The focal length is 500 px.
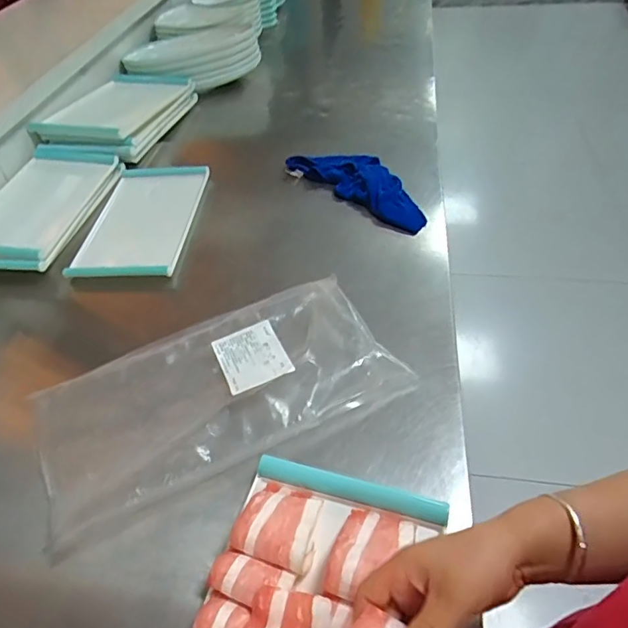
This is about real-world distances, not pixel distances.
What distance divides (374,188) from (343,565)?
0.613 metres

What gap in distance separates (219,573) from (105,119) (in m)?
1.248

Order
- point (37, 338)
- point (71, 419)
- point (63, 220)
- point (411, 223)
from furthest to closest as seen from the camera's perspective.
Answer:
point (37, 338) > point (63, 220) > point (411, 223) > point (71, 419)

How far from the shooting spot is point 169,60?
1.498m

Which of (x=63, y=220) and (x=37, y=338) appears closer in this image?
(x=63, y=220)

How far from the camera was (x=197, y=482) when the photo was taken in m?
0.524

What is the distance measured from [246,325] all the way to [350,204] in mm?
331

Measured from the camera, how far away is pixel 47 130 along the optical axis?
100.3 cm

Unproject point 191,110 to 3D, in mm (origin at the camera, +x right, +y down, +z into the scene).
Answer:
(-315, -524, 1281)

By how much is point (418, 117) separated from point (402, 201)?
0.327 m

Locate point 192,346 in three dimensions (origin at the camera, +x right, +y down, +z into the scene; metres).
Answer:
(-0.157, 0.042, 0.643)

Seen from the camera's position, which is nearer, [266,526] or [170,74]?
[266,526]

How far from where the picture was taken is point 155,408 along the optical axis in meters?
0.599

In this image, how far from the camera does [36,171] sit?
1019 mm

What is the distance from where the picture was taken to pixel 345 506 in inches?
19.83

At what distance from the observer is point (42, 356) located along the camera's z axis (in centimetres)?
120.8

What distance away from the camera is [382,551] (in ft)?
1.461

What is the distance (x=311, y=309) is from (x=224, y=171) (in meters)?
0.452

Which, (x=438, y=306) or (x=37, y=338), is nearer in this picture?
(x=438, y=306)

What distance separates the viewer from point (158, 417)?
590 millimetres

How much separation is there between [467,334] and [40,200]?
1.589 m

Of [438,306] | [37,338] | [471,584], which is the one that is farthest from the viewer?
[37,338]

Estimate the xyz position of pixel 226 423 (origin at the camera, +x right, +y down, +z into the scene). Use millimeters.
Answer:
(-96, 121, 550)
